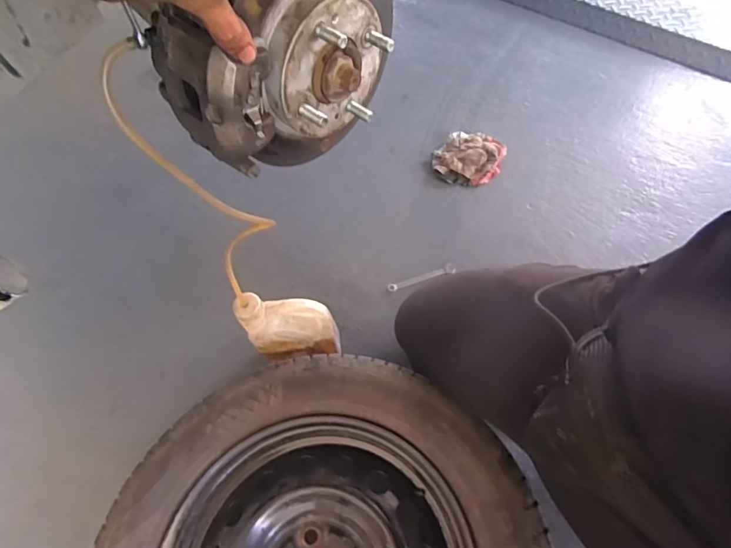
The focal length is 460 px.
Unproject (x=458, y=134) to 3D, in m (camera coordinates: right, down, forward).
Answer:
(0.220, -0.328, 1.080)

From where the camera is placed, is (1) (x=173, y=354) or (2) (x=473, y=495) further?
(1) (x=173, y=354)

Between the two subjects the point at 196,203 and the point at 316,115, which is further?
the point at 196,203

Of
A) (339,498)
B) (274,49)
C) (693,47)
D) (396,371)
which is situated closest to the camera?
(274,49)

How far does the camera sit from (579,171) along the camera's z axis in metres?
1.009

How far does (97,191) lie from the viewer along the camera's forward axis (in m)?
1.067

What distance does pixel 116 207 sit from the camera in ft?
3.455

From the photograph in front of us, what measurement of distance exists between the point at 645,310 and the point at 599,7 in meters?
1.213

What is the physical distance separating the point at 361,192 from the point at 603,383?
724 mm

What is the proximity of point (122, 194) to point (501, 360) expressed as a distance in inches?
36.14

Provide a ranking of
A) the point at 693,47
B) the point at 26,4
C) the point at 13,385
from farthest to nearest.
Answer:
the point at 693,47 > the point at 13,385 > the point at 26,4

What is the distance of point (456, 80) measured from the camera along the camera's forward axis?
121.0cm

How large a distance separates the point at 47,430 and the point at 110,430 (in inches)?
3.89

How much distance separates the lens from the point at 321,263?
96.7 centimetres

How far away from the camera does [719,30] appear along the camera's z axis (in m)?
1.112

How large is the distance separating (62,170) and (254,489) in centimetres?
85.4

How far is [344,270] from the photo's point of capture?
37.73 inches

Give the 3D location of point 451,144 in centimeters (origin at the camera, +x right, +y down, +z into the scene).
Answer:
(20.3, -30.2, 107.3)

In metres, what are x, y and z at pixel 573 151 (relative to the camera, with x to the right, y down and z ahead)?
(0.479, -0.281, 1.045)

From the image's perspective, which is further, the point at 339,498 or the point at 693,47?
the point at 693,47

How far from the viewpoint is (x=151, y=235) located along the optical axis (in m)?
1.029

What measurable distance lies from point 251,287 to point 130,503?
1.434 ft

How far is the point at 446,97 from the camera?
1185 mm
